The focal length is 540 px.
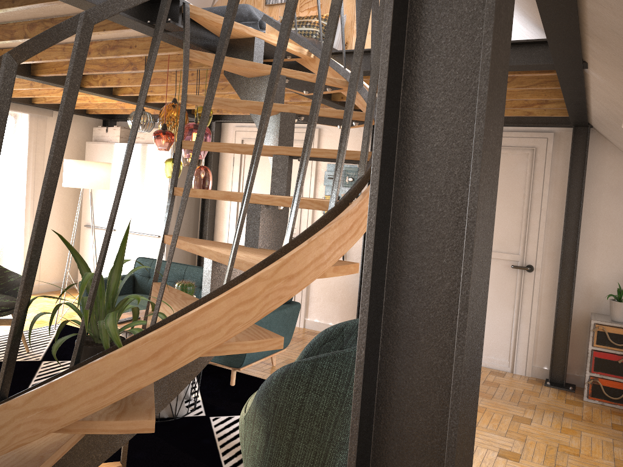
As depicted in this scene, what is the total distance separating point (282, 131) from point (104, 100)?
3.95 meters

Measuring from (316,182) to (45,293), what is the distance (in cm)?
384

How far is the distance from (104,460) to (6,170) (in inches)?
211

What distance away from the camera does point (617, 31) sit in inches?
77.2

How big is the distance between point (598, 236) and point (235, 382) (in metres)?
3.42

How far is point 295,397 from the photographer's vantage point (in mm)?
2421

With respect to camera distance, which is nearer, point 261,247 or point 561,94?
point 261,247

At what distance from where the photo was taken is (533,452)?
354 cm

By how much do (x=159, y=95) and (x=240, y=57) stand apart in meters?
2.25

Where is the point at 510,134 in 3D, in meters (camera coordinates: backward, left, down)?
(-5.16, -1.90, -0.73)

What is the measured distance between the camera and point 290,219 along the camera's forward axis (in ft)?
6.08

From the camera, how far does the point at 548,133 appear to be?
501cm

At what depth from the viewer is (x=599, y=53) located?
2.43 metres

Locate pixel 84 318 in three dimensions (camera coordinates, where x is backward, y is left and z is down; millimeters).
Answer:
(-1571, 662, 316)

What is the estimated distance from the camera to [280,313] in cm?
447

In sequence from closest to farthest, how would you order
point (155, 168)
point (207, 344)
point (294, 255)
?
point (207, 344), point (294, 255), point (155, 168)

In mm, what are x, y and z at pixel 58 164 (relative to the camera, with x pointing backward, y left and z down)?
(-1578, 742, -135)

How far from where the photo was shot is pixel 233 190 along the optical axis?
6672mm

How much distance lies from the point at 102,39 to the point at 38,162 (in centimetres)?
377

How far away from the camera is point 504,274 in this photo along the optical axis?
521 cm

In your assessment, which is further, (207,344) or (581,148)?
(581,148)

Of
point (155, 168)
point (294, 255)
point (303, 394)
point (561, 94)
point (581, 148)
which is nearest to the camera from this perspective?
point (294, 255)

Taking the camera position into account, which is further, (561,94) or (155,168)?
(155,168)
